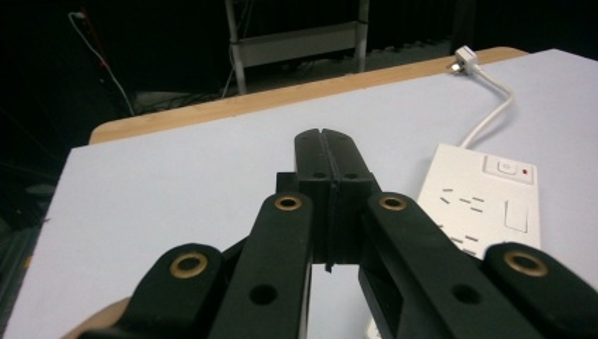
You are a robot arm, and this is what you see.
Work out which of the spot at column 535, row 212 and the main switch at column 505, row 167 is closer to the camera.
The spot at column 535, row 212.
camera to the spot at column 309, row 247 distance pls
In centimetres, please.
6.4 centimetres.
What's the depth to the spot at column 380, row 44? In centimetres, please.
227.3 centimetres.
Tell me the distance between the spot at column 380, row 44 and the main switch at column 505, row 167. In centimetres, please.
224.0 centimetres.
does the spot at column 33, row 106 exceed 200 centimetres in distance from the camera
No.
